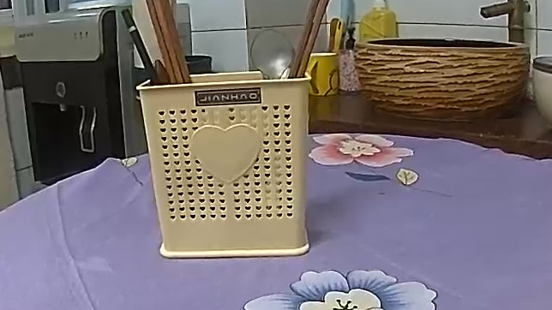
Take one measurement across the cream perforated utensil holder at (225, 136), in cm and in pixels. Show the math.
Real span: about 13.1 cm
Opposite edges: (151, 167), (306, 162)
Span in pixels = sqrt((306 - 151)^2 + (167 - 162)^2) = 155 px
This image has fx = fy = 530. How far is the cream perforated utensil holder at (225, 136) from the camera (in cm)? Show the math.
Distance from the camera = focal length * real span / span in pixels = 530 * 13.1 / 155 = 44.8 cm
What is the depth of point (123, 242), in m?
0.504
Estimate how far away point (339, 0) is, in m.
1.384
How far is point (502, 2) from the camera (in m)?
1.042
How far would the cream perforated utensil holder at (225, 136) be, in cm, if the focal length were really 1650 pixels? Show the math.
Distance from the camera = focal length * real span / span in pixels = 1650 * 13.1 / 155 = 139.5 cm
